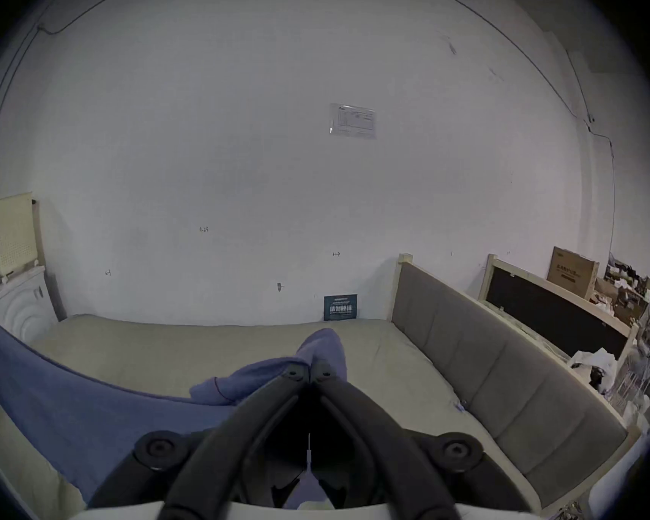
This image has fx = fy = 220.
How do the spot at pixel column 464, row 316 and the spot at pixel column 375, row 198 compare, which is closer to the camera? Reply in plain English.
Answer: the spot at pixel column 464, row 316
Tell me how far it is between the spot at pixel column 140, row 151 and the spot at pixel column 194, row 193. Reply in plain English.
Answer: Roughly 0.382 m.
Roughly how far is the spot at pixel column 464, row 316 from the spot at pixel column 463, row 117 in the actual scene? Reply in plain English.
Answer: Looks like 1.200 m.
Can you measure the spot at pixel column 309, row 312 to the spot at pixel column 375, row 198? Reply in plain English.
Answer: Close to 0.653 m.
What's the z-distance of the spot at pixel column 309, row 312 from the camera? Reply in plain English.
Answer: It's 1.076 m away.
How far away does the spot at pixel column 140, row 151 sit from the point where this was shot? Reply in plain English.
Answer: About 0.669 m from the camera.
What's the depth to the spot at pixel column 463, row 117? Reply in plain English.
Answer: Looks like 0.972 m.
